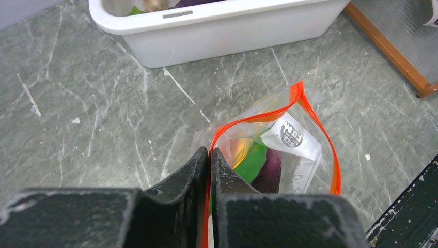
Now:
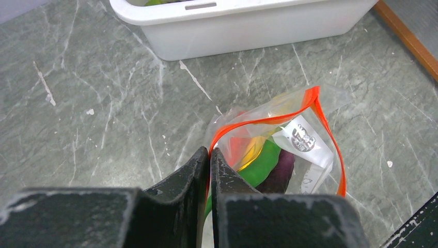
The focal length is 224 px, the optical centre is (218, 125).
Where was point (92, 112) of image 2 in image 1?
[77, 121]
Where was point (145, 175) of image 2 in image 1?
[132, 180]
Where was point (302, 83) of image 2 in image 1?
[282, 85]
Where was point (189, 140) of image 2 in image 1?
[174, 144]
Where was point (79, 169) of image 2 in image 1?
[66, 178]
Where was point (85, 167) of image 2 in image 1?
[72, 175]
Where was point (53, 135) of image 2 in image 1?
[39, 145]
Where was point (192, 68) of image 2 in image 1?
[175, 74]
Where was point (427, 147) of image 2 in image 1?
[402, 139]
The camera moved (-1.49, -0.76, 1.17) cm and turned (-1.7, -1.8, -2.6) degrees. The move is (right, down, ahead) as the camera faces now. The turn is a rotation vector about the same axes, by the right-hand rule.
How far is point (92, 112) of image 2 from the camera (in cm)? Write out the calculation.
Match in image 1: (77, 121)
Lens distortion: small
Without the rotation = (77, 121) rotated by (1.7, 1.8, 2.6) degrees = (87, 108)
Disparity in x = 87 - 92 = -5 px, too small to triangulate
Depth ≈ 37.8 cm
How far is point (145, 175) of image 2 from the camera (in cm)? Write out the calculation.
Match in image 1: (132, 180)
Lens distortion: small
Without the rotation = (132, 180) rotated by (1.7, 1.8, 2.6) degrees = (138, 169)
Disparity in x = 138 - 145 = -7 px, too small to triangulate
Depth ≈ 34.7 cm
